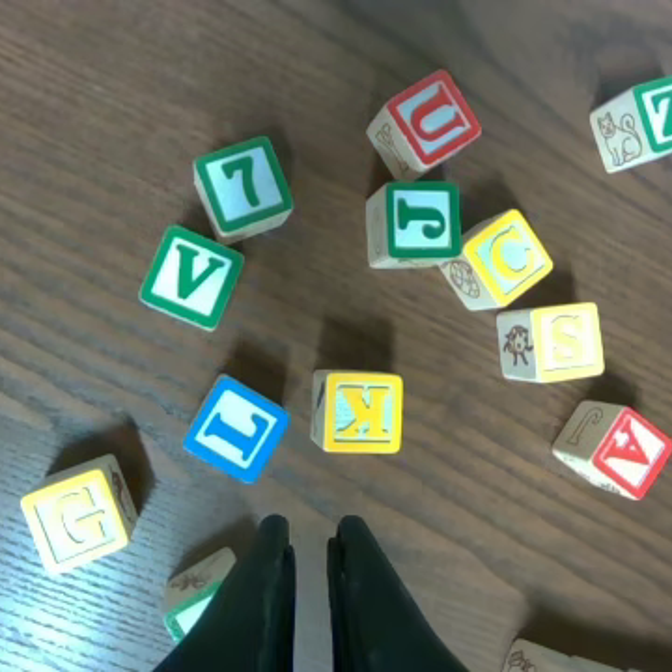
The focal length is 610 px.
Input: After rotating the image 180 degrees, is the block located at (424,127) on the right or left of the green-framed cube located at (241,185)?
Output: left
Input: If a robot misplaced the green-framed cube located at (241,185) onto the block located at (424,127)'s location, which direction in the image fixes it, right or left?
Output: left
